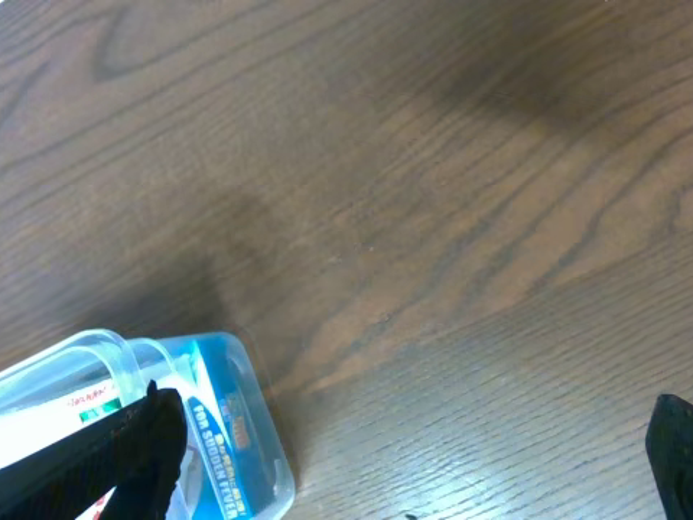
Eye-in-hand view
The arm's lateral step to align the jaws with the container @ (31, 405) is eighteen centimetres to the left.
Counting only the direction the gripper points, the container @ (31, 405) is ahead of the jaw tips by ten centimetres.
